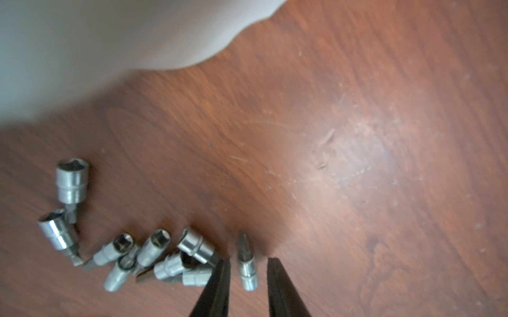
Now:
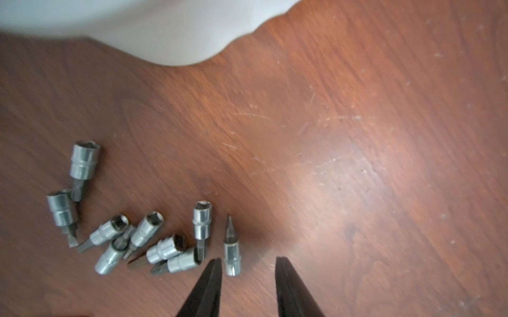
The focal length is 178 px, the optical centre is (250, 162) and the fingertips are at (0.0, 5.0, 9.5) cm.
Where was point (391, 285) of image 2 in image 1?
[409, 290]
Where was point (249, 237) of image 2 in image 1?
[263, 251]
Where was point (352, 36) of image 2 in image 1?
[403, 12]
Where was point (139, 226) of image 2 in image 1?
[144, 247]
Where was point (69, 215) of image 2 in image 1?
[68, 238]
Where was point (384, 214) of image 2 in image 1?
[412, 225]
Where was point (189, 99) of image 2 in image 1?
[187, 105]
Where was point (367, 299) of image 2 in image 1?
[382, 301]
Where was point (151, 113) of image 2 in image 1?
[142, 124]
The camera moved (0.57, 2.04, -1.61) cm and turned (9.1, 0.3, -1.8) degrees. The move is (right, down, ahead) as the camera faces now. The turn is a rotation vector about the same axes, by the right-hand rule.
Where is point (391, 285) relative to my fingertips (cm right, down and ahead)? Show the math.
Same point in image 1: (409, 290)
Lens distortion: small
With the camera's turn undone = (409, 290) rotated by (-9.1, -0.3, 1.8) degrees = (425, 344)
Disparity in y = 344 − 285 = 59 px
Pixels from centre = 344 − 162 = 182 px
Depth = (focal length × move down − pixels from centre × move ahead) ÷ disparity = (178 × 2.04 − 182 × (-1.61)) ÷ 59 = (363.12 − (-293.02)) ÷ 59 = 656.14 ÷ 59 = 11.1 cm
Right of the camera ≈ 8.9 cm
Down from the camera ≈ 7.2 cm
Offset = (right, down, depth) − fingertips = (8.9, 7.2, 11.1) − (0.0, 5.0, 9.5) = (8.9, 2.2, 1.6) cm
Would the fingertips close on that exact spot? no
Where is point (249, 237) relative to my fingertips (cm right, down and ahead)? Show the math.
Same point in image 1: (263, 251)
Lens distortion: small
With the camera's turn undone = (263, 251) rotated by (-9.1, -0.3, 1.8) degrees = (260, 290)
Disparity in y = 290 − 237 = 53 px
Pixels from centre = 290 − 162 = 128 px
Depth = (focal length × move down − pixels from centre × move ahead) ÷ disparity = (178 × 2.04 − 128 × (-1.61)) ÷ 53 = (363.12 − (-206.08)) ÷ 53 = 569.2 ÷ 53 = 10.7 cm
Right of the camera ≈ 0.0 cm
Down from the camera ≈ 4.2 cm
Offset = (right, down, depth) − fingertips = (0.0, 4.2, 10.7) − (0.0, 5.0, 9.5) = (0.0, -0.8, 1.2) cm
Would the fingertips close on that exact spot? maybe
